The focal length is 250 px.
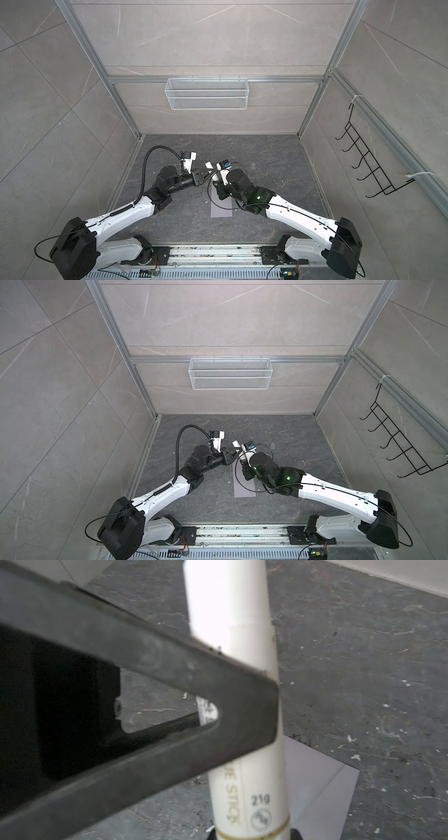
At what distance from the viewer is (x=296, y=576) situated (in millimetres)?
484

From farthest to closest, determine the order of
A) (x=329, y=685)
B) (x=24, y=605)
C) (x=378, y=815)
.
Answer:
(x=329, y=685), (x=378, y=815), (x=24, y=605)

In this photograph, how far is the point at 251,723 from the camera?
0.060 metres

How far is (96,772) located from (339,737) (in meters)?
0.320

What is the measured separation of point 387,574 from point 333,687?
0.298 metres

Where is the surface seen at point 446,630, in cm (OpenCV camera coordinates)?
(37.7, -11.1, 37.1)

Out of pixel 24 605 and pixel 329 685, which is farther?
pixel 329 685

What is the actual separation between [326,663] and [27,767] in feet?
1.253

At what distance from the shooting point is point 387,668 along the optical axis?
0.356 metres

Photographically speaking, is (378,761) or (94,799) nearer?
(94,799)

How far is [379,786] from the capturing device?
0.926 ft

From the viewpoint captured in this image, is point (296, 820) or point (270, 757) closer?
point (270, 757)

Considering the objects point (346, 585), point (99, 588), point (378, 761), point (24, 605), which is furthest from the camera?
point (99, 588)

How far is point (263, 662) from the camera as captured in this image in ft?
0.220

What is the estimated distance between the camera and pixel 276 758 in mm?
69

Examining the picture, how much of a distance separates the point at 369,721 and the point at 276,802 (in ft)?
1.032

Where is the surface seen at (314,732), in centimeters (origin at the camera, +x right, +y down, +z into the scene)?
(12.5, 4.2, 32.8)

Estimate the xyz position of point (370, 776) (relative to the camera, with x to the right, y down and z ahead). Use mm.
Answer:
(185, 90, 290)

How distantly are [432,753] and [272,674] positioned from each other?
345mm

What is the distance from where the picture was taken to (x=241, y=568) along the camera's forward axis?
64mm

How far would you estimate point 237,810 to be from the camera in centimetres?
6.9

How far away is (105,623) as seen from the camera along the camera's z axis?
2.15 inches

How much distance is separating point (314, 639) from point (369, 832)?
0.276 metres
